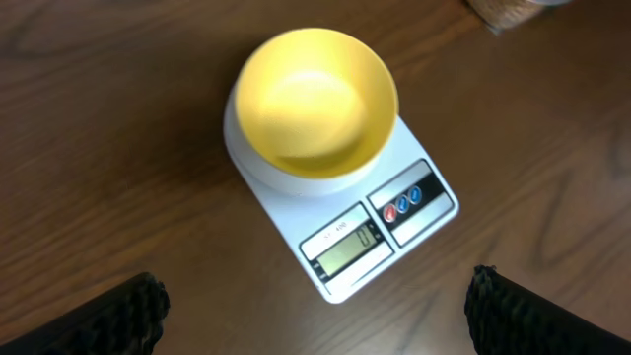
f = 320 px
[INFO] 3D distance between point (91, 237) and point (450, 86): 37.7 cm.
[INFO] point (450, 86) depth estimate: 34.1 cm.
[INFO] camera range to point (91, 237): 27.7 cm.
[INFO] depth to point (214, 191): 29.5 cm.
